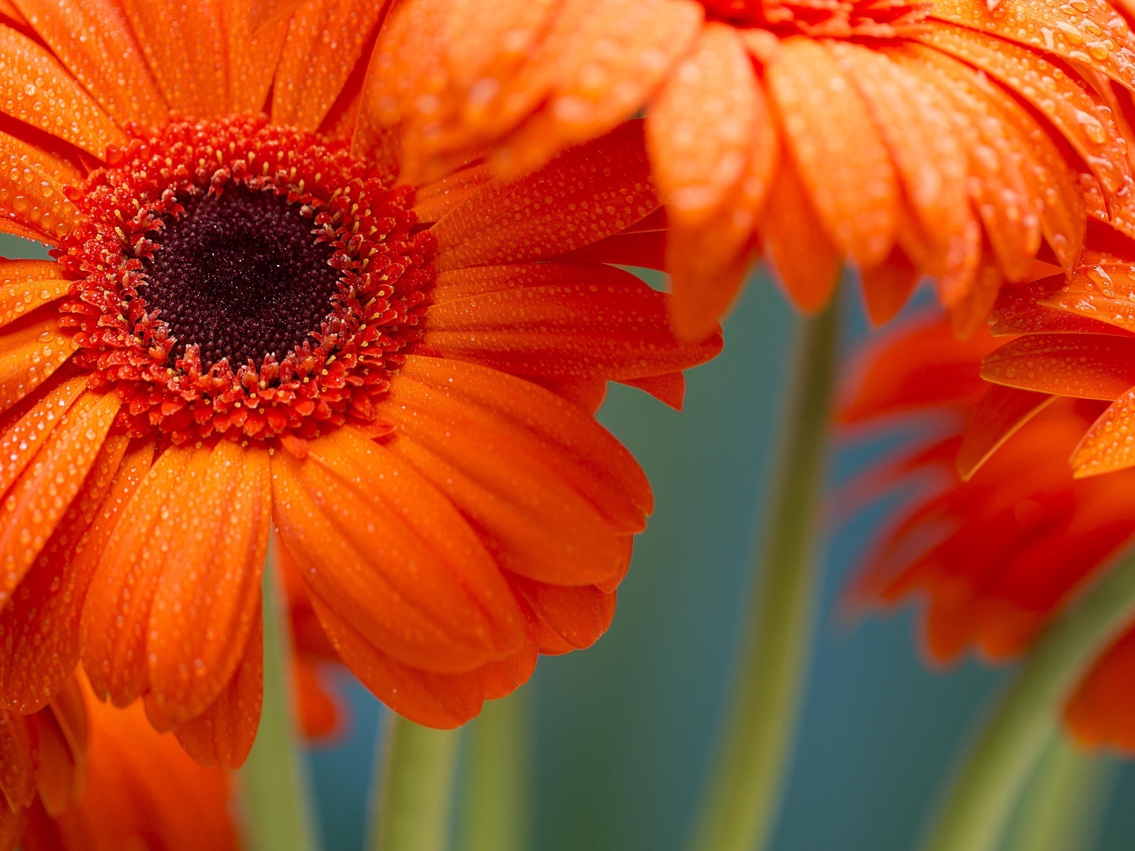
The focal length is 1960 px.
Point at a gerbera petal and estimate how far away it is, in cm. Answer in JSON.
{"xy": [558, 322], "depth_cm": 20.5}
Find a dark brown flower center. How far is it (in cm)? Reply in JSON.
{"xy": [240, 276], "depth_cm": 22.1}
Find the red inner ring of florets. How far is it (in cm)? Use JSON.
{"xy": [267, 380], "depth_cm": 21.4}
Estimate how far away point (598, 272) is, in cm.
20.7
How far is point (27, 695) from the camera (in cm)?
19.6
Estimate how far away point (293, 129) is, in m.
0.218
